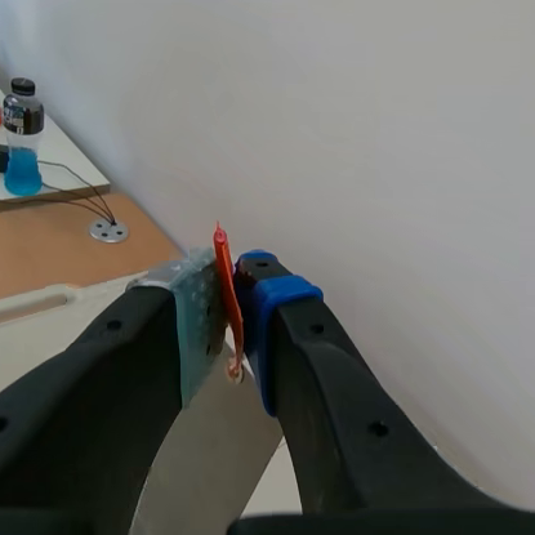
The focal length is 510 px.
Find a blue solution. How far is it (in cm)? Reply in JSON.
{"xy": [23, 182], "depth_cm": 99.2}
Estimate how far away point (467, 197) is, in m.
0.58
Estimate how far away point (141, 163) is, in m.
1.05
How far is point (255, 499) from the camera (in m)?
0.43
